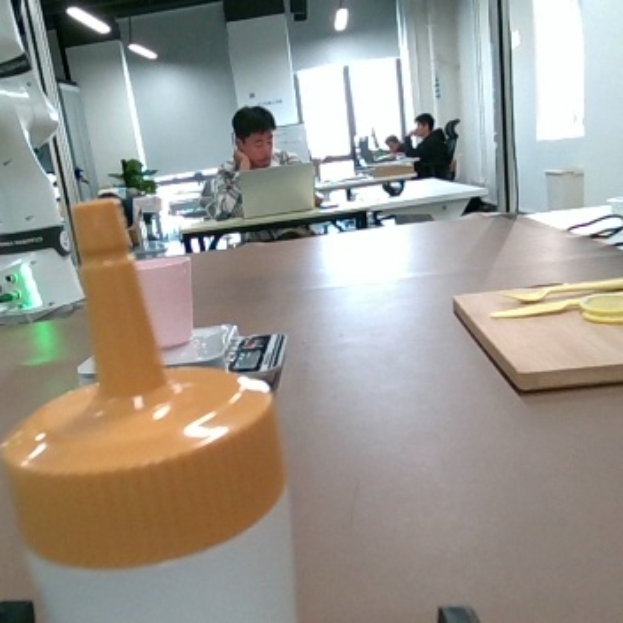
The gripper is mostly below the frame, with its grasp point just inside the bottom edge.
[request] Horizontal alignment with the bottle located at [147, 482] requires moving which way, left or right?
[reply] left
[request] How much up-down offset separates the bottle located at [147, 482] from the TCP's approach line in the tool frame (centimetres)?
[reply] up: 4.8 cm
